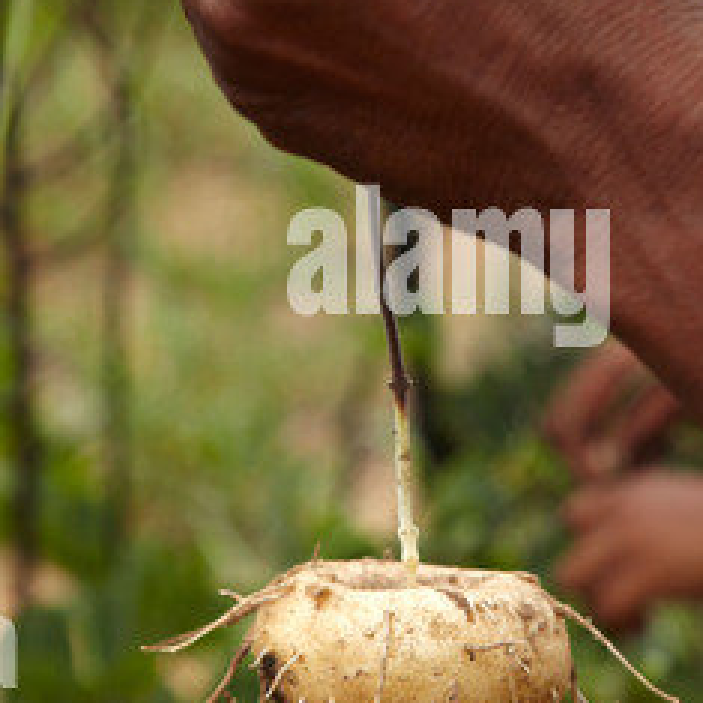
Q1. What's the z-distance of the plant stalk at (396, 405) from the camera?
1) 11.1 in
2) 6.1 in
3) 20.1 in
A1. 3

